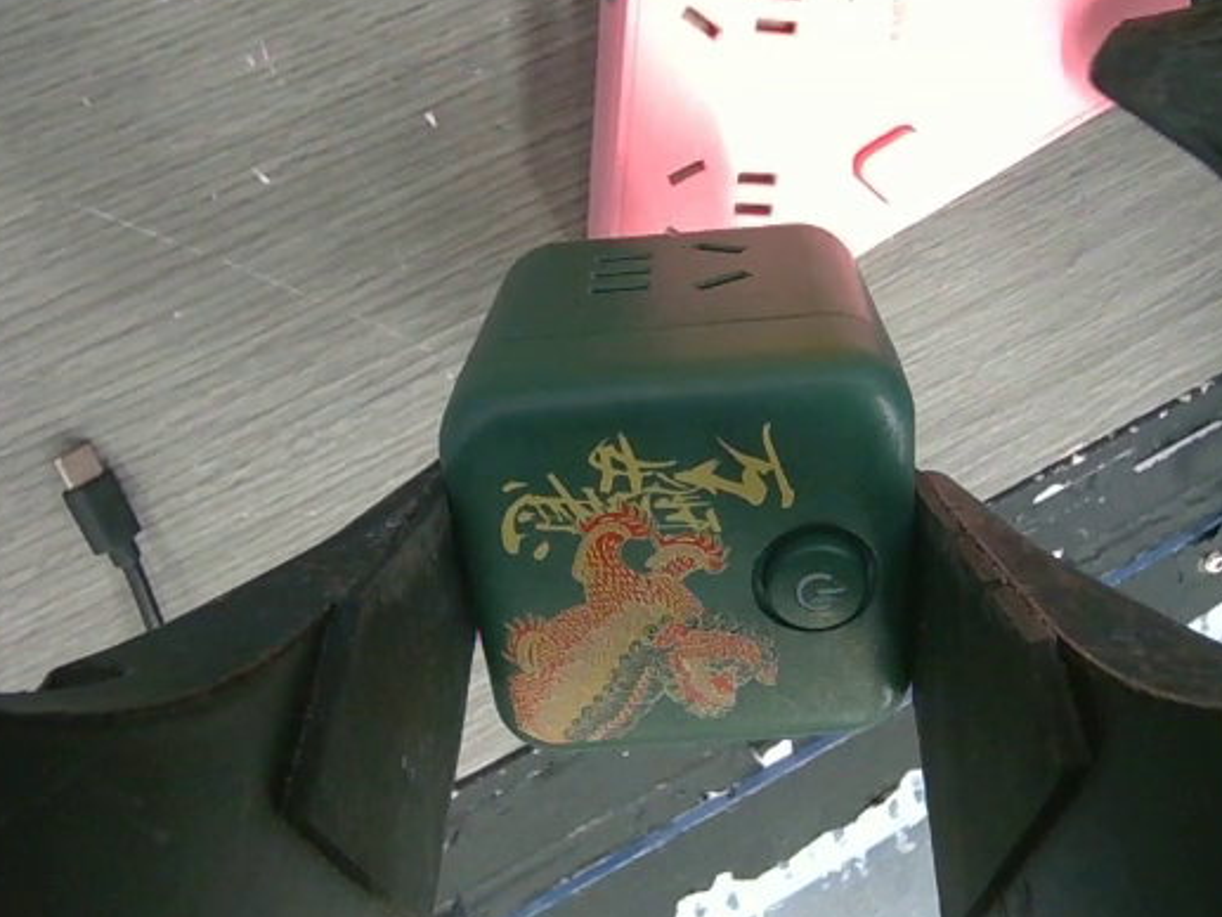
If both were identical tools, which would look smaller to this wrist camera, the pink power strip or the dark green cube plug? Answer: The pink power strip.
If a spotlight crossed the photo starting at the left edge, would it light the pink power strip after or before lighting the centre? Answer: After.
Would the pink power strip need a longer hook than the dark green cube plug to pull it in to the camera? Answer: Yes.
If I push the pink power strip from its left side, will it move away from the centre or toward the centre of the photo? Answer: Away from the centre.
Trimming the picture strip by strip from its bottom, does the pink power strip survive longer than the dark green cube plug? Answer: Yes.
